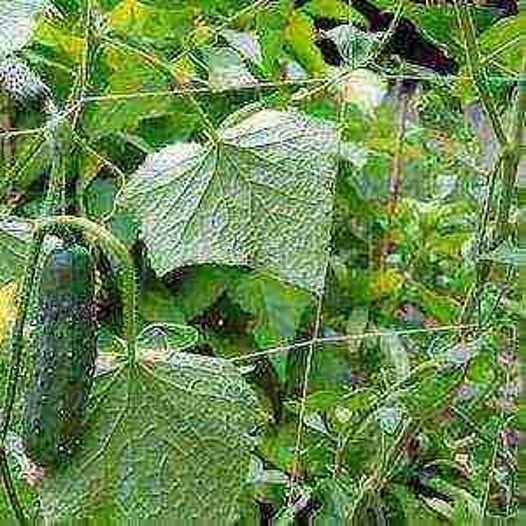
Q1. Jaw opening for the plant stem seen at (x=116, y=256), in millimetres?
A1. Something like 9 mm.

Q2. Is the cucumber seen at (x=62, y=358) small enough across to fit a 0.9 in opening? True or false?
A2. false

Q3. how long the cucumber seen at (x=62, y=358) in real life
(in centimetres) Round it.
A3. I'd put the cucumber seen at (x=62, y=358) at 13 cm.

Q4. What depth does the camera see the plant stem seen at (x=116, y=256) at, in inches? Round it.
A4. That's 48 in.

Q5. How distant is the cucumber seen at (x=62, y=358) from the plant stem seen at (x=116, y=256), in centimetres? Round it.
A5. It's about 7 cm.

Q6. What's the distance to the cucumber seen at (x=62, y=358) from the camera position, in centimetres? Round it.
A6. Its depth is about 122 cm.

